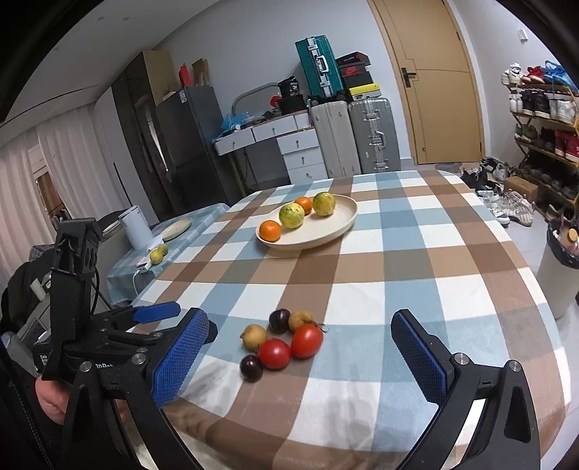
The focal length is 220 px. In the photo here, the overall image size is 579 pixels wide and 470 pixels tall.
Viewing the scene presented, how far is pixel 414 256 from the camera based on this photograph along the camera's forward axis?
0.918 ft

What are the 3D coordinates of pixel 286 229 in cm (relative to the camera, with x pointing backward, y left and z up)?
(-44.5, 2.8, 4.1)

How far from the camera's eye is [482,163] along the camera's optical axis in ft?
5.17

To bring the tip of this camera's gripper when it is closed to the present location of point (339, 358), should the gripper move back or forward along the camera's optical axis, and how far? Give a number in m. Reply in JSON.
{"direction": "forward", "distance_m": 0.062}

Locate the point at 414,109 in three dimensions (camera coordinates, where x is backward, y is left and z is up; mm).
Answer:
(-1774, -1212, 1484)

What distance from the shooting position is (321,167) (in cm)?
190.2

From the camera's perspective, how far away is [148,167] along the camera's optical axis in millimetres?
2288

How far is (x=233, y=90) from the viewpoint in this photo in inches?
78.01

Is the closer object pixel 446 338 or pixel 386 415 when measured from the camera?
pixel 386 415

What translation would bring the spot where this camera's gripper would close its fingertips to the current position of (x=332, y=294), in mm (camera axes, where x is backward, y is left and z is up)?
(-139, -39, -19)

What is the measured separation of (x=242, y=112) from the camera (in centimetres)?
210.5

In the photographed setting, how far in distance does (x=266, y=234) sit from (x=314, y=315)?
0.20m

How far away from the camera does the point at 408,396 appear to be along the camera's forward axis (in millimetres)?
138

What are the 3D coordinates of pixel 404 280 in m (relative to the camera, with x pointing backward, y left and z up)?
(-0.250, -0.128, -0.039)

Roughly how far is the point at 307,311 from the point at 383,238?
174mm

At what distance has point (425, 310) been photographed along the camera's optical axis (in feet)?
0.67

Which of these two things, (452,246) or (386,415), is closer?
(386,415)

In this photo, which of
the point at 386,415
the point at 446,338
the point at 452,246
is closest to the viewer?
the point at 386,415

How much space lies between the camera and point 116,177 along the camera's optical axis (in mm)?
2460

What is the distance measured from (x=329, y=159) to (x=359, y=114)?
49.5cm

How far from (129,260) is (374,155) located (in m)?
1.92

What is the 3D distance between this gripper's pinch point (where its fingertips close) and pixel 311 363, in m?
0.10

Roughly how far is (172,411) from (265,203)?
0.58m

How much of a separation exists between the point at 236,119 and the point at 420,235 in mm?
2329

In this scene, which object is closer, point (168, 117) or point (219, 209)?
point (219, 209)

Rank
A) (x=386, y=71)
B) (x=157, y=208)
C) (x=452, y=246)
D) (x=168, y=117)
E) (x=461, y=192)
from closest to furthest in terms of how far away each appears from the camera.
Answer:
(x=452, y=246)
(x=461, y=192)
(x=386, y=71)
(x=168, y=117)
(x=157, y=208)

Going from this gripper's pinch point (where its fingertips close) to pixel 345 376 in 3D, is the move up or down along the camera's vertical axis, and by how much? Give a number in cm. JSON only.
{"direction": "down", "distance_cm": 7.8}
